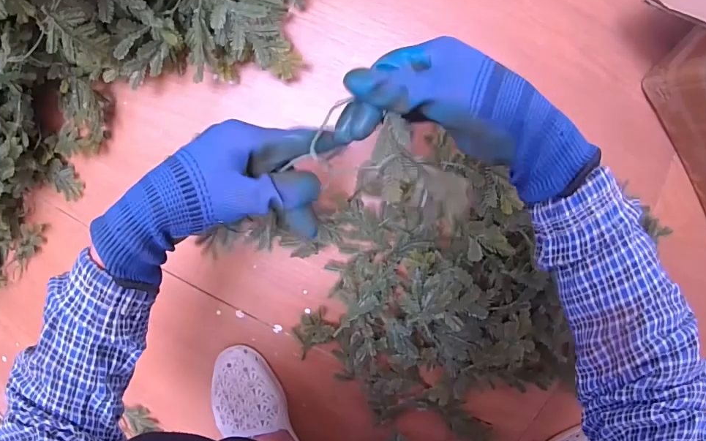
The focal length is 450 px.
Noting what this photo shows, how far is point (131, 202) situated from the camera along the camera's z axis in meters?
0.254

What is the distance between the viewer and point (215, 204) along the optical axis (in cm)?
26.7

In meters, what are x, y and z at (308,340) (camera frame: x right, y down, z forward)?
(-0.050, 0.137, 0.503)

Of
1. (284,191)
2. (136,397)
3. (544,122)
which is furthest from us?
(136,397)

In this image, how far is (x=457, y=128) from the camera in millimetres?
269

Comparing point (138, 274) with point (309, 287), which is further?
point (309, 287)

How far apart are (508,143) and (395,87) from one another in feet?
0.251

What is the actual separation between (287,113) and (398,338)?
0.270 meters

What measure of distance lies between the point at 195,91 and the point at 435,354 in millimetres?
398

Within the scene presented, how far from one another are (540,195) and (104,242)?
0.897 feet

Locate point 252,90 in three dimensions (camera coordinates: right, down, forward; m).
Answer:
(-0.109, -0.145, 0.476)

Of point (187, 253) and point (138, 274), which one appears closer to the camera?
point (138, 274)

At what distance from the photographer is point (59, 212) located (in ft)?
1.707

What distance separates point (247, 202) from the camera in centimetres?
28.4

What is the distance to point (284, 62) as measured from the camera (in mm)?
435

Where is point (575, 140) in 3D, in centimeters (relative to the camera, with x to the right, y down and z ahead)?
(13.5, -4.8, 24.7)

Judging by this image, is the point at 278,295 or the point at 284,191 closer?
the point at 284,191

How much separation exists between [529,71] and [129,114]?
0.472 m

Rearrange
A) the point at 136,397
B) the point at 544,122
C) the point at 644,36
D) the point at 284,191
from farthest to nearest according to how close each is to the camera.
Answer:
the point at 136,397 > the point at 644,36 > the point at 284,191 > the point at 544,122

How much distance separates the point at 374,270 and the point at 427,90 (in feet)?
0.804

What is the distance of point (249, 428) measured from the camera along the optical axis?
48.5 cm

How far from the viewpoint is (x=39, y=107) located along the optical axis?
0.457m

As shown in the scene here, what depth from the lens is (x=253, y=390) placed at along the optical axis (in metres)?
0.493
